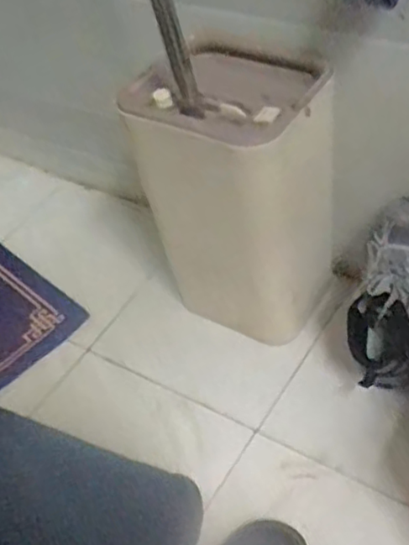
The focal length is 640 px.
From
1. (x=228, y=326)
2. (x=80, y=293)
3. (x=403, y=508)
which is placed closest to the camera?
(x=403, y=508)

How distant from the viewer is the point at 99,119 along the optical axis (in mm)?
1143

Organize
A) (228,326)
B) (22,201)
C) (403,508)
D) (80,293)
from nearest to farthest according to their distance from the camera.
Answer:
(403,508) < (228,326) < (80,293) < (22,201)

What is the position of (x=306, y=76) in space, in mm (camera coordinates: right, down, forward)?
(117, -220, 752)

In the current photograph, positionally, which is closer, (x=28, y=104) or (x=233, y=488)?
(x=233, y=488)

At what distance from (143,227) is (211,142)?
477mm

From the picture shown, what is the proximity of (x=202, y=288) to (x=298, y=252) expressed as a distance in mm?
180

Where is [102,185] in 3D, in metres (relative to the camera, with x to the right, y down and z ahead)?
(-0.188, -0.158, 1.230)

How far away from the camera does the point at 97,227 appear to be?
3.939ft

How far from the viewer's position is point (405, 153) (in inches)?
30.17

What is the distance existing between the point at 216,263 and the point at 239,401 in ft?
0.631

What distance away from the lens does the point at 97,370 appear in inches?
38.20

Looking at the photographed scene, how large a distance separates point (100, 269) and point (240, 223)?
44.1 centimetres

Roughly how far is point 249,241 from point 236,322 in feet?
0.555

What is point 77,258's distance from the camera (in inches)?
46.58

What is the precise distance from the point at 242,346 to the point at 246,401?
0.086 meters

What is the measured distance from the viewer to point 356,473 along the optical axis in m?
0.775

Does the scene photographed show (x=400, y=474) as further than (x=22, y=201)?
No

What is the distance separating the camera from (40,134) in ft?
4.078

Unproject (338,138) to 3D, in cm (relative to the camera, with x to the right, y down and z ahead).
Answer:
(16.1, -16.1, 78.8)

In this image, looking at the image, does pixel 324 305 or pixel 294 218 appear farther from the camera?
pixel 324 305

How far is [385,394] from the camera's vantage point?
825 millimetres

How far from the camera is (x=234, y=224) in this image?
2.608 feet
